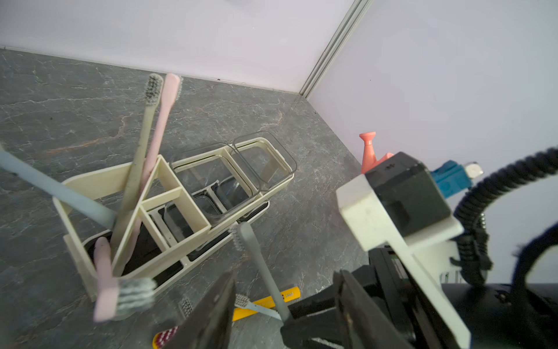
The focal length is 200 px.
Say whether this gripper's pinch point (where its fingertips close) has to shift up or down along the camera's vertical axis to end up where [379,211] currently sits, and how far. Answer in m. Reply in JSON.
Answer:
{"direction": "up", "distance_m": 0.034}

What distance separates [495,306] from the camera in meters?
0.103

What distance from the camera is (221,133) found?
0.410 m

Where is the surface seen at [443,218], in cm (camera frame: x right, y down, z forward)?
(7.7, 2.1, 9.3)

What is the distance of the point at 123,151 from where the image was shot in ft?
0.919

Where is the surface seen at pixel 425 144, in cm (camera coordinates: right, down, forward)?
(44.2, -7.9, 60.4)

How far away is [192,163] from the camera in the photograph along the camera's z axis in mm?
214

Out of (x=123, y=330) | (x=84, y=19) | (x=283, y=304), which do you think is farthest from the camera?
(x=84, y=19)

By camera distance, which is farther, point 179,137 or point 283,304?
point 179,137

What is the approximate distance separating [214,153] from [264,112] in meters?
0.340

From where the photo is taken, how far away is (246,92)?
22.12 inches

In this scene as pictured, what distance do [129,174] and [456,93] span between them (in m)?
0.747

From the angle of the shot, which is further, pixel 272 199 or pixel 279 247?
pixel 272 199

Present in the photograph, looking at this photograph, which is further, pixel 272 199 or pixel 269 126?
pixel 269 126

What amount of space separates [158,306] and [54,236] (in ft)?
0.398

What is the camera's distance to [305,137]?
23.19 inches

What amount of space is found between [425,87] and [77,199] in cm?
76.5

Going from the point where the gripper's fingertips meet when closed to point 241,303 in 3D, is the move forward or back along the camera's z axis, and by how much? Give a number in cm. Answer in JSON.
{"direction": "forward", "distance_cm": 13.3}

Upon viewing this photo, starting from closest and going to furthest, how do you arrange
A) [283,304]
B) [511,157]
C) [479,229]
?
[479,229]
[283,304]
[511,157]

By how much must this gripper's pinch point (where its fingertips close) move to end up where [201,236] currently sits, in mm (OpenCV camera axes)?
(-67, 0, 69)

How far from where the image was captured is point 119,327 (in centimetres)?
18.0

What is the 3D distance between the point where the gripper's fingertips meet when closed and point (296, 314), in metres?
0.058

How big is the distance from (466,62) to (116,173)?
770 millimetres

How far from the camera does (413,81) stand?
0.598 metres

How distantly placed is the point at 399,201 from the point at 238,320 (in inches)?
9.04

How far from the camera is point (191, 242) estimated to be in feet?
0.518

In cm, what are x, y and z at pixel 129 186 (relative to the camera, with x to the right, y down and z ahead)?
(-12.5, 1.1, 16.1)
